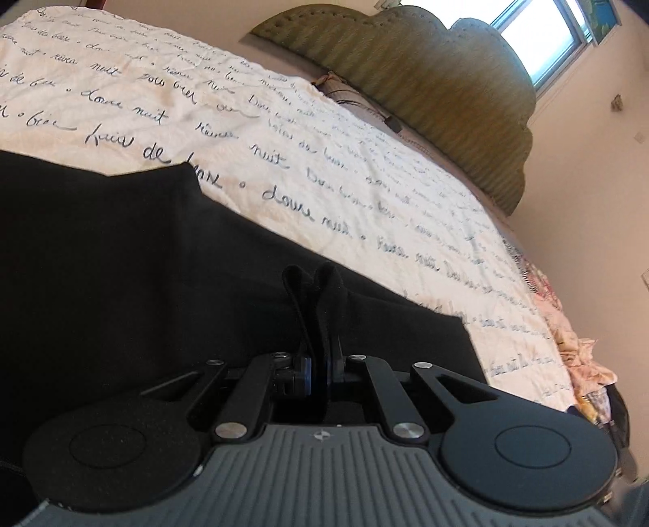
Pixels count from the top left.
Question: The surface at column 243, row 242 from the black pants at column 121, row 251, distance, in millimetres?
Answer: That's roughly 77 millimetres.

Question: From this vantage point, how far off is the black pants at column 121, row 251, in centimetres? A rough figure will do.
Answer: 13 centimetres, roughly.

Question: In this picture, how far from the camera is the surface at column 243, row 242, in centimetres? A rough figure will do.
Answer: The depth is 18 centimetres.

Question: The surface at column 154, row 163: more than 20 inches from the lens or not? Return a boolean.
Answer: false

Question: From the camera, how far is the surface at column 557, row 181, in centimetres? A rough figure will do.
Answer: Depth: 175 centimetres.

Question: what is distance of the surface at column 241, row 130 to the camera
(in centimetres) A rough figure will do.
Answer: The camera is 28 centimetres from the surface at column 241, row 130.

